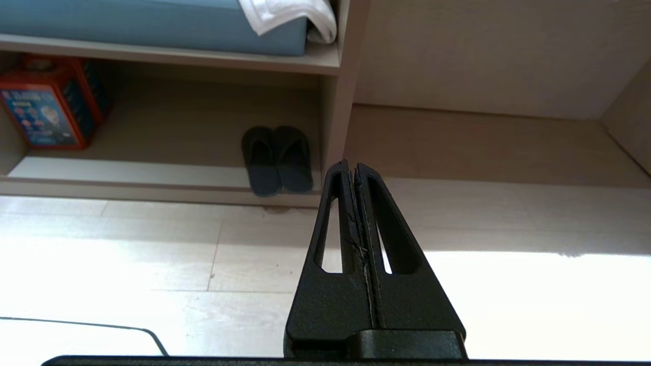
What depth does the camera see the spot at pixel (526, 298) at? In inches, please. 32.1 inches.
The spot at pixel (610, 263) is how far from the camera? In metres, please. 0.917 metres.
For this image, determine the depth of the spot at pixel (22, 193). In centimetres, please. 84.7 centimetres.
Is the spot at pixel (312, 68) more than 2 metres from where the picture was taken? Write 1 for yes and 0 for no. 0
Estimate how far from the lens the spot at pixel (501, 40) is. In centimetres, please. 111.5 centimetres.
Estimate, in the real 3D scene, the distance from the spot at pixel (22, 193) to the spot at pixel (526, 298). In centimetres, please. 131.8 centimetres.
